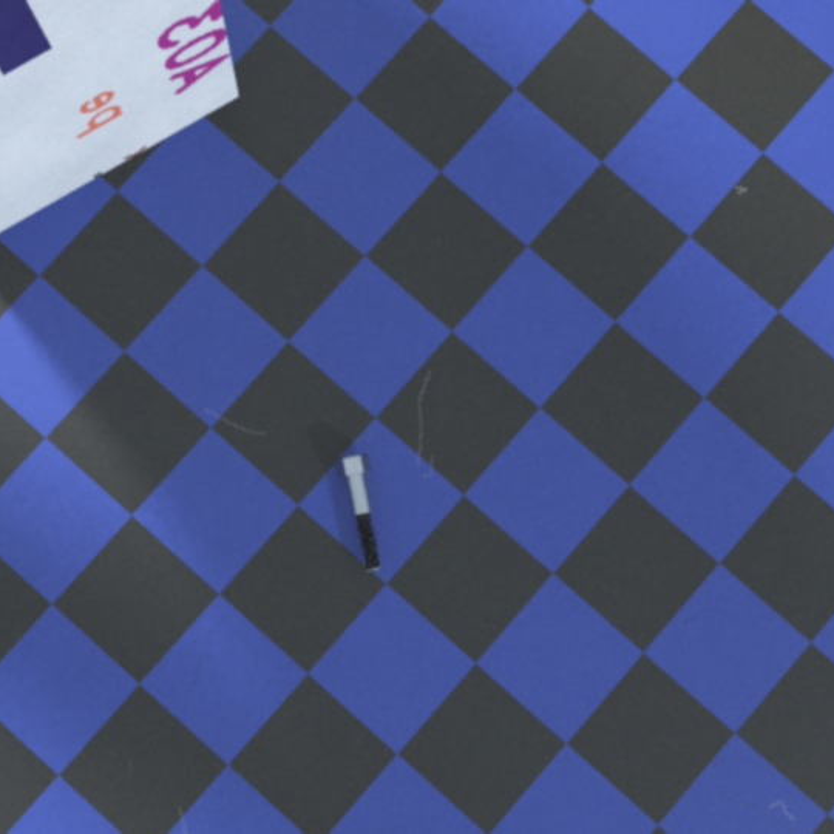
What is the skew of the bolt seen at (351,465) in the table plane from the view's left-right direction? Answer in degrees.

78 degrees

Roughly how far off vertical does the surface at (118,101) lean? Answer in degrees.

0 degrees

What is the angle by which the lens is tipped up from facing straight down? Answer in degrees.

7 degrees

